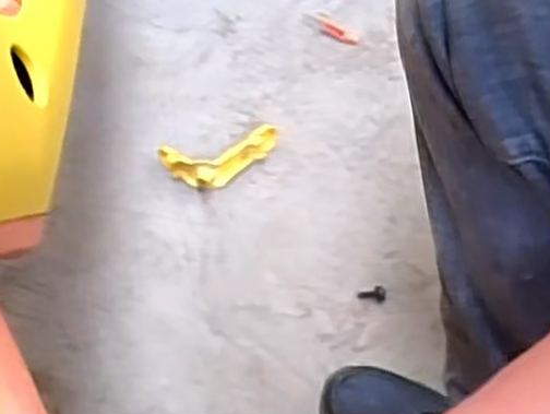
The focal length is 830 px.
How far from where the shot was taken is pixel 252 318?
30.20 inches

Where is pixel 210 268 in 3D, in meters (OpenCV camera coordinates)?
(-0.062, 0.058, 0.796)

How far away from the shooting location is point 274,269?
79.6 cm

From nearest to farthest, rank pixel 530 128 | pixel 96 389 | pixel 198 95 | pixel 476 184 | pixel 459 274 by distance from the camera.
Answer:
pixel 530 128 → pixel 476 184 → pixel 459 274 → pixel 96 389 → pixel 198 95

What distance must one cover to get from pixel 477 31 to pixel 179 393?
45.0 centimetres

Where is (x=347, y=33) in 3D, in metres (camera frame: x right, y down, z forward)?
(0.085, -0.204, 0.979)

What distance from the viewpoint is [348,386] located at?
0.670 m

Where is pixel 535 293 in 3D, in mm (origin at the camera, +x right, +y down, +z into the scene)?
(135, 44, 448)

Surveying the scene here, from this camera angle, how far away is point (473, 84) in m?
0.396

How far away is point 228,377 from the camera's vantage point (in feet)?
2.416

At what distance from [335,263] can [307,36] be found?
1.039 feet

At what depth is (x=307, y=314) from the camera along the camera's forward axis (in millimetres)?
766

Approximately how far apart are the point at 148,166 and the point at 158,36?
0.209m

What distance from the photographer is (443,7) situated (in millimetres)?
395

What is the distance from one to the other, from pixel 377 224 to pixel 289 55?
25.8 centimetres

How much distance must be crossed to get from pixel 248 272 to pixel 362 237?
4.56 inches

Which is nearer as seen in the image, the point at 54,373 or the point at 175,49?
the point at 54,373

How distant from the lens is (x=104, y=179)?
0.857m

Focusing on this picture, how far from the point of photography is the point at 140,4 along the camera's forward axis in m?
1.041

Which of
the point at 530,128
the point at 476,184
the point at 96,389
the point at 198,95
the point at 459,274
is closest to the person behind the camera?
the point at 530,128

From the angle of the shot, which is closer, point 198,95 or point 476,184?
point 476,184

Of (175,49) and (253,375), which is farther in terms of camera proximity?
(175,49)

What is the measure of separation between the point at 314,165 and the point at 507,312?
0.427 m
